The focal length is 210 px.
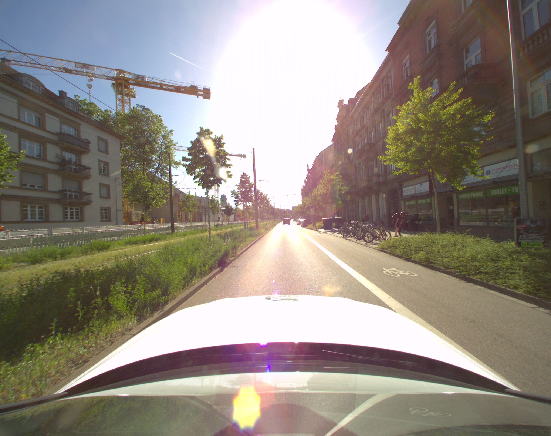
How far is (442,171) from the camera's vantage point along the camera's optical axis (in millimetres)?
9024

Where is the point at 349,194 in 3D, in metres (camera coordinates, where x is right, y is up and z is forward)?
(9.32, 2.86, 27.24)

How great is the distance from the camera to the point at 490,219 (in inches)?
463

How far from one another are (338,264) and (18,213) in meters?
29.1

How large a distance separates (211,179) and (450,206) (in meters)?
16.2

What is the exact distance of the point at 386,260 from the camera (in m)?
7.39

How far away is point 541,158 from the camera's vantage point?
357 inches

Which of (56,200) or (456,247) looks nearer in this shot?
(456,247)

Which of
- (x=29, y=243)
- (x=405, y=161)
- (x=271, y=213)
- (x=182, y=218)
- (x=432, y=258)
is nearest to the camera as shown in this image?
(x=432, y=258)

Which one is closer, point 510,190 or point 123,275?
point 123,275

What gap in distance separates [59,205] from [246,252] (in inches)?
1037

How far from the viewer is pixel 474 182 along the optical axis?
11655 mm

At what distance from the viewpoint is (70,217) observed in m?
24.1

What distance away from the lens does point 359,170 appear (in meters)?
26.3

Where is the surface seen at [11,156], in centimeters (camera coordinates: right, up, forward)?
(-1295, 287, 998)

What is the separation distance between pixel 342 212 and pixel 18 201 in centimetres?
4218

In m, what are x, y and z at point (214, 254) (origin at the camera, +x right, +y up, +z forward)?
(-2.22, -1.27, 7.10)

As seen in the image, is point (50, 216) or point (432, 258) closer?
point (432, 258)

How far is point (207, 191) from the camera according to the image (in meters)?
9.08

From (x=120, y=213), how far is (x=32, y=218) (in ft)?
34.9

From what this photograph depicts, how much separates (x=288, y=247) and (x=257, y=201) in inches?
716

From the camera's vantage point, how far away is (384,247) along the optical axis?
29.7 feet

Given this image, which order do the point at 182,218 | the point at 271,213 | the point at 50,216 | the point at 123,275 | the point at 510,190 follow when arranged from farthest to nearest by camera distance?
the point at 182,218, the point at 271,213, the point at 50,216, the point at 510,190, the point at 123,275
